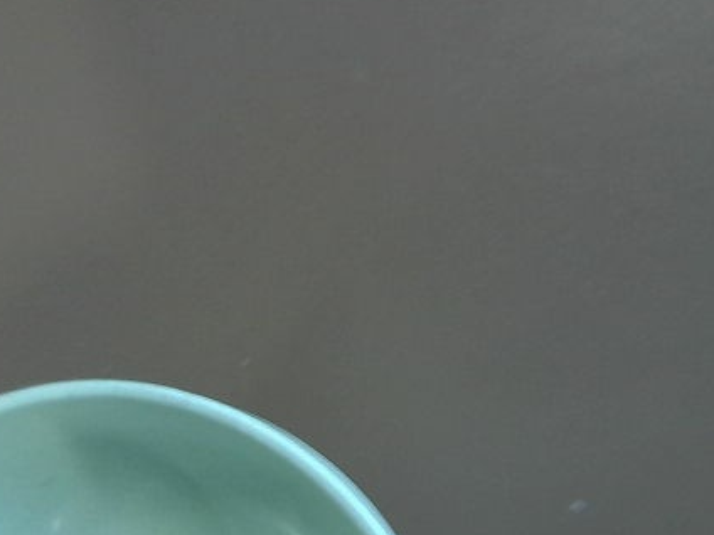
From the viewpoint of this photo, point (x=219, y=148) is 22.9 centimeters away.
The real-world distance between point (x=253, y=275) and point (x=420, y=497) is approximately 7.8 centimeters.
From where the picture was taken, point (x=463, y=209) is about 21.5 centimeters away.
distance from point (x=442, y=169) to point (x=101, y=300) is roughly 11.0 centimeters
